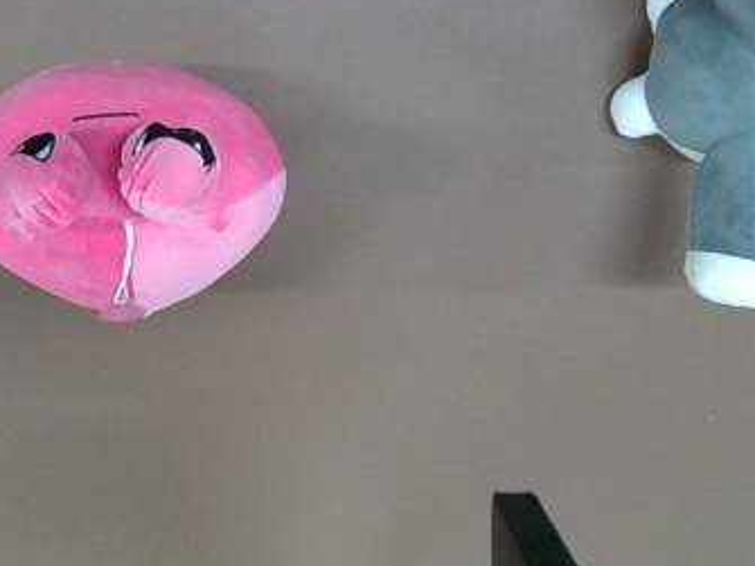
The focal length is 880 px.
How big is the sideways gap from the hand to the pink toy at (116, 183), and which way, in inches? 3.0 in left
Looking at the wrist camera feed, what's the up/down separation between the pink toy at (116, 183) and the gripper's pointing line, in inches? 1.2 in up
